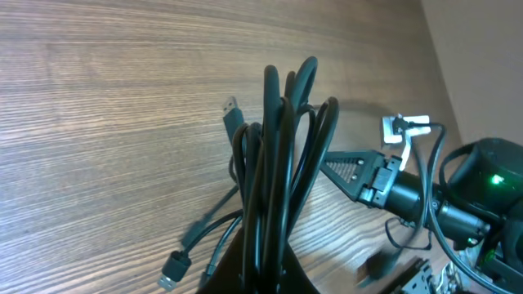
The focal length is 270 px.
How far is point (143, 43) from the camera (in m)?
0.321
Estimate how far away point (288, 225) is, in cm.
7.8
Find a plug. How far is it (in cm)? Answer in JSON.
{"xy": [178, 262], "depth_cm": 29.8}
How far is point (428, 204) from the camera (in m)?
0.298
